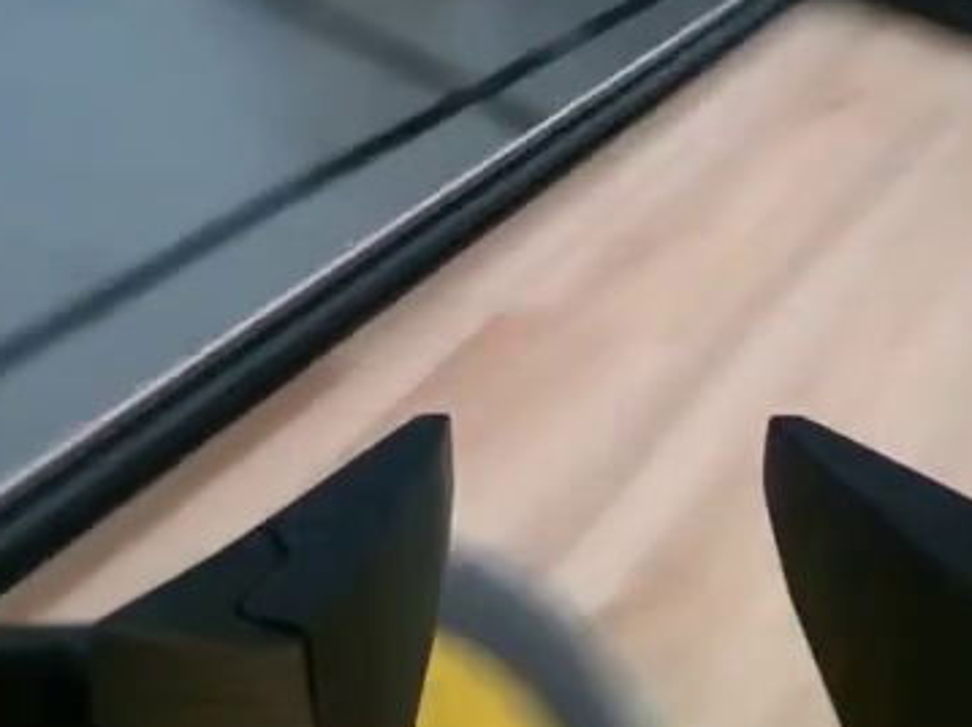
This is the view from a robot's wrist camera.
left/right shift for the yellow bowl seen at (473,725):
Left 1.0 inches
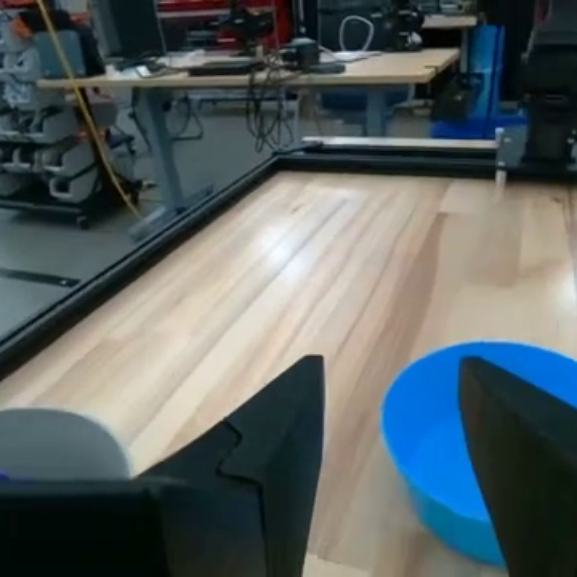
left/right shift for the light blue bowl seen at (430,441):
Right 1.4 inches
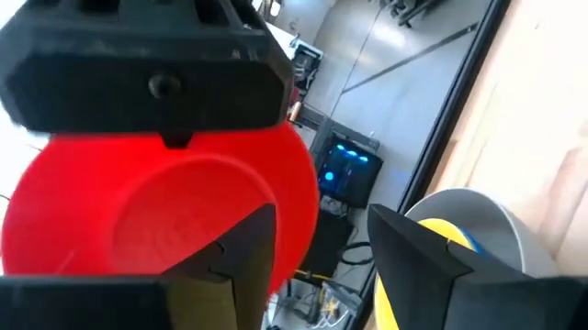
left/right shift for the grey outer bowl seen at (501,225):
Right 6.5 inches
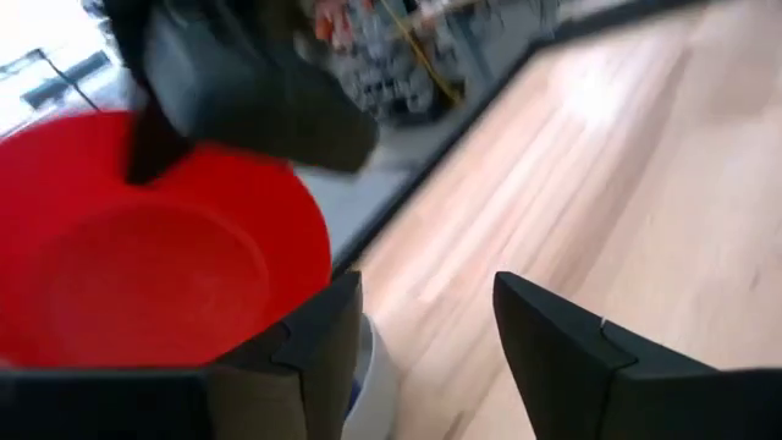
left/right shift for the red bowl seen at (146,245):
Left 4.9 inches
